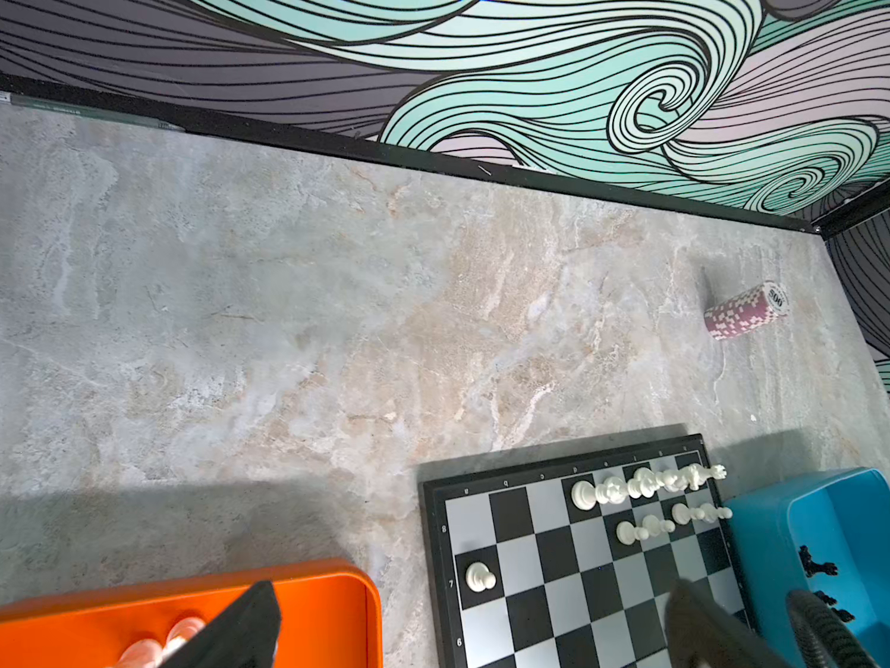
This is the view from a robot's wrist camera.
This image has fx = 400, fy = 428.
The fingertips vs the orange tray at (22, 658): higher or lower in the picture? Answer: higher
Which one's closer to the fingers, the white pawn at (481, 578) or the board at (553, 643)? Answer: the white pawn
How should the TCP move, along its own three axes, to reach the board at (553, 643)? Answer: right: 2.3 in, down: 7.6 in, forward: 4.1 in
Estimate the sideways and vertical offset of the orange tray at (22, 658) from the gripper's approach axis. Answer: left: 8.4 in, down: 4.5 in
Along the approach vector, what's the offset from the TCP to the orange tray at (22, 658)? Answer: around 2.1 in
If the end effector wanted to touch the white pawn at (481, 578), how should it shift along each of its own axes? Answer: right: 0.4 in, down: 5.7 in, forward: 4.5 in
